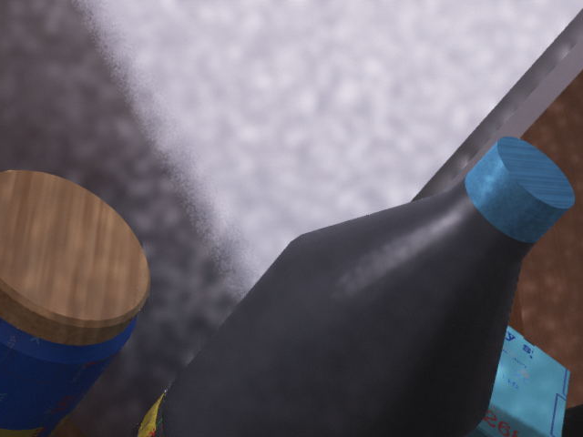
[request] Can you tell how far the point at x=453, y=147 is from the camera, in centimeters? Answer in JSON.
[reply] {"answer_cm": 49.9}
[request] Can you tell how far the jar @ x=13, y=309 is from the camera, in centimeters? Answer in JSON.
[reply] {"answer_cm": 46.2}
[request] Can you tell how far the point at x=323, y=297 is from the camera, in centimeters? Answer in JSON.
[reply] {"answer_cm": 39.8}
[request] Can you tell how far the point at x=11, y=286 is from the camera, in centimeters? Answer in JSON.
[reply] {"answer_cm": 46.1}
[request] Can you tell how far the point at x=136, y=339 is from the camera, in centimeters? Answer in JSON.
[reply] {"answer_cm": 60.3}
[request] Can you tell how far the point at x=396, y=148 is from the camera, in centimeters? Answer in JSON.
[reply] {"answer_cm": 51.0}
[request] Please verify whether the lens is less than 90 centimetres from the point at x=389, y=235. Answer in JSON.
[reply] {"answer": true}
[request] Can you tell how far the point at x=322, y=85 is from the camera, in centimeters? Answer in JSON.
[reply] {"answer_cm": 51.5}
